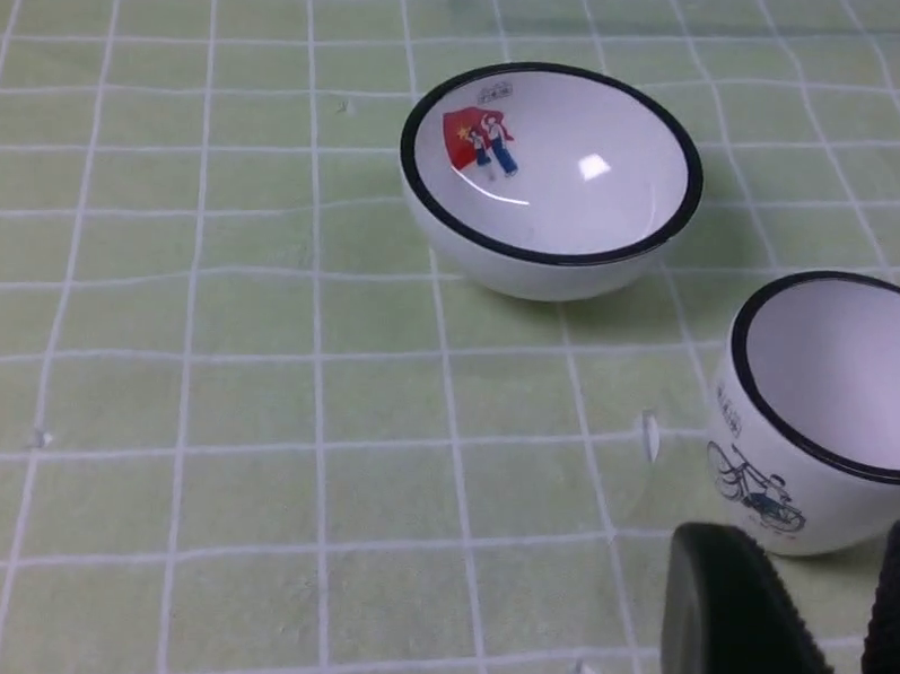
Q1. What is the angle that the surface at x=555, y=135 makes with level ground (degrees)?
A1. 62

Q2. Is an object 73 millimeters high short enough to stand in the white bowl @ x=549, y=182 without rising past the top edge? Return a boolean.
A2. False

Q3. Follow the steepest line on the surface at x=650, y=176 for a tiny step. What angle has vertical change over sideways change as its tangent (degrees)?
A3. 62

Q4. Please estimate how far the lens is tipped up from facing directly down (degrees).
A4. 39

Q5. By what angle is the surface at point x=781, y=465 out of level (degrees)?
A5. 87

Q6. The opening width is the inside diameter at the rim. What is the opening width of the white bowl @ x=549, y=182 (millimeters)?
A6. 102

